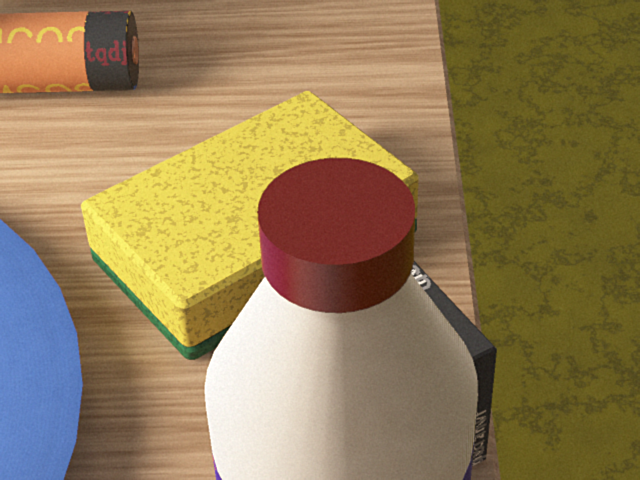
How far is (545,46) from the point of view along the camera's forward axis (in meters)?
1.945

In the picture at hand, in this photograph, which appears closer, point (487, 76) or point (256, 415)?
point (256, 415)

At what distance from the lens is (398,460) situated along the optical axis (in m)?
0.261

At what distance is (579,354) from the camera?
1.509 meters

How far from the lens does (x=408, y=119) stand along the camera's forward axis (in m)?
0.533

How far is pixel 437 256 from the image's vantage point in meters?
0.475

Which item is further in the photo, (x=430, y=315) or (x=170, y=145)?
(x=170, y=145)

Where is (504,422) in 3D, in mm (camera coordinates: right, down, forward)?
(204, 202, 1442)

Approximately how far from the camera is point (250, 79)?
555mm

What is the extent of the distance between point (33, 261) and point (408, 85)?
181 mm

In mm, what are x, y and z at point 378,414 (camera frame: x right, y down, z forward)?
(12, 34, 257)

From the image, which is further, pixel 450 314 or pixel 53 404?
pixel 53 404

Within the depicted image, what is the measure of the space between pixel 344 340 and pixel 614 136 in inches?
62.93

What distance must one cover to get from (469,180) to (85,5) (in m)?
1.175

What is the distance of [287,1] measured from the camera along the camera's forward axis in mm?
597

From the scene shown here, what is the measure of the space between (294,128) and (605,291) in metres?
1.156

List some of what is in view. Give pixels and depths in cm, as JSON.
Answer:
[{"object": "battery", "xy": [68, 51], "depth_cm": 52.9}]

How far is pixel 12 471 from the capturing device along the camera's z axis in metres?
0.395
